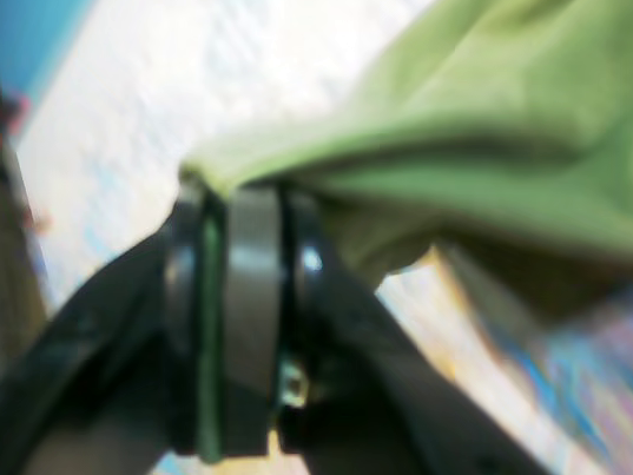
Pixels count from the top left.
1. Please tell me the depth of the surface at column 366, row 444 as seen from the camera. Use m.
About 0.078 m
2. Please tell me the depth of the surface at column 190, row 131 as seen from the camera. Use m.
About 0.615 m
3. Please tell me the depth of the surface at column 101, row 206 as seen from the camera. Use m.
About 0.707 m
4. Please tell me the depth of the surface at column 435, row 310 as seen from the camera. Use m.
About 0.408 m
5. Please tell me the depth of the surface at column 81, row 79 as seen from the camera. Use m.
About 0.787 m
6. Please tell me the depth of the surface at column 117, row 112 as seen from the camera. Use m.
About 0.713 m
7. At what distance from the camera does the surface at column 347, row 447 appear? Use m.
About 0.084 m
8. Tell me the distance between the surface at column 117, row 112 and the surface at column 347, row 447. Use m.
About 0.692 m
